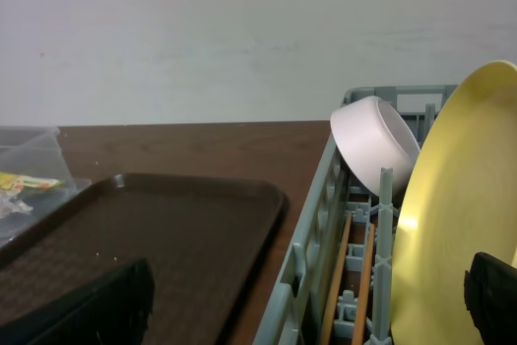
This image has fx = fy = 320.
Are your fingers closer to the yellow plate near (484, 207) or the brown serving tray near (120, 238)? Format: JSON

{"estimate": "yellow plate"}

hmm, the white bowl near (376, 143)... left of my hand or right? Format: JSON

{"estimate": "right"}

